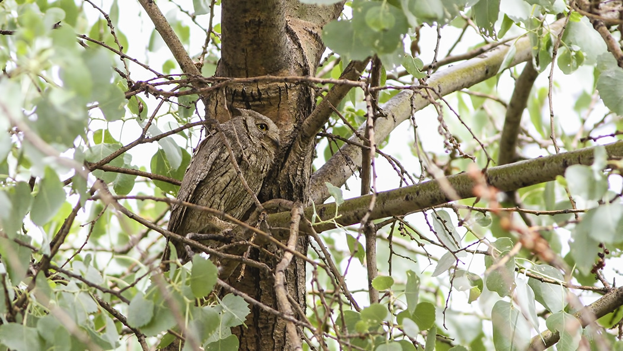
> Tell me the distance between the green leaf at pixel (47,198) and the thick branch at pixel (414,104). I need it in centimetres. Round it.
Estimated: 49 centimetres.
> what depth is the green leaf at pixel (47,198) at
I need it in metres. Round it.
The depth is 0.66 metres.
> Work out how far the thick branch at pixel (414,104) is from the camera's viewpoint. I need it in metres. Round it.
Somewhere near 1.00 metres.
